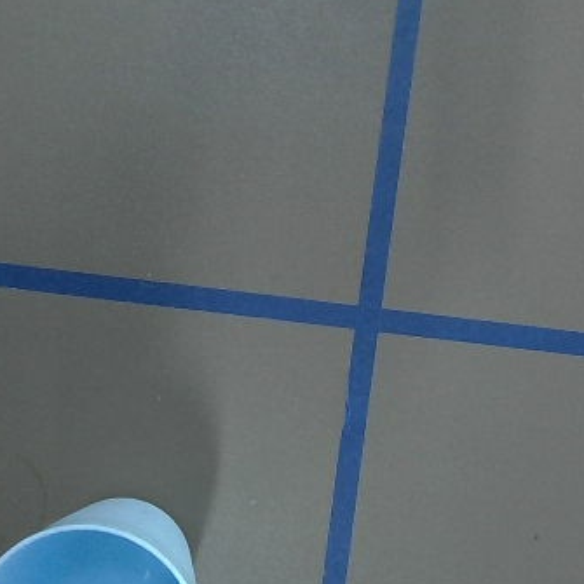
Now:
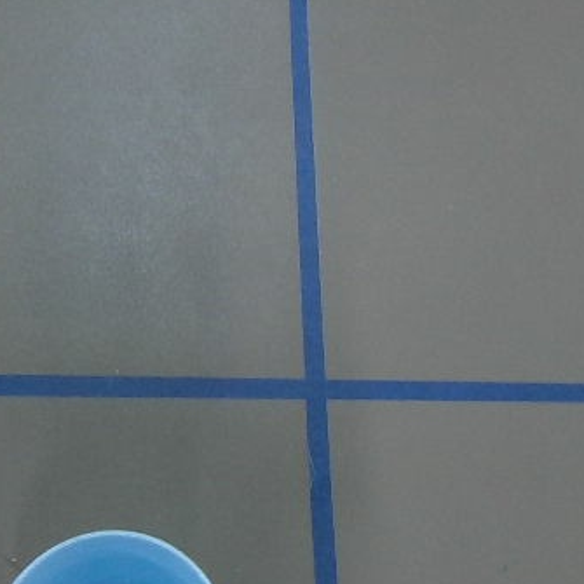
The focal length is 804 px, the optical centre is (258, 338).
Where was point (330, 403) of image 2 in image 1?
[381, 336]
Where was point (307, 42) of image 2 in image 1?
out of view
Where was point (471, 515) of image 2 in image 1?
[516, 478]
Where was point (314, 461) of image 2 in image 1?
[353, 399]
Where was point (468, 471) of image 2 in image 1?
[524, 431]
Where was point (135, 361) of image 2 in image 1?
[169, 265]
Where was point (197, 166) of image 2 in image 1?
[269, 16]
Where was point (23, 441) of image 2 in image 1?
[45, 343]
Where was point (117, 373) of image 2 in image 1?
[148, 277]
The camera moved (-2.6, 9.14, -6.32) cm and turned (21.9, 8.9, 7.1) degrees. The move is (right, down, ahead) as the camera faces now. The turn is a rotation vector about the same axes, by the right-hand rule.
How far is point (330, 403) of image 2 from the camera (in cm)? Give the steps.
In image 1: (381, 336)
Lens distortion: small
Corrected for the turn = (381, 336) rotated by (-21.9, -8.9, -7.1) degrees = (277, 648)
Shift in y = 648 - 403 = 245 px
Pixels from centre = 648 - 338 = 310 px
Depth = (focal length * move down - pixels from centre * move ahead) / shift = (804 * 9.14 - 310 * (-6.32)) / 245 = (7348.56 - (-1959.2)) / 245 = 9307.76 / 245 = 38.0 cm
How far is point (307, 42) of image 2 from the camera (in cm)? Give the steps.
In image 1: out of view, so can't triangulate
Depth ~ 45.0 cm
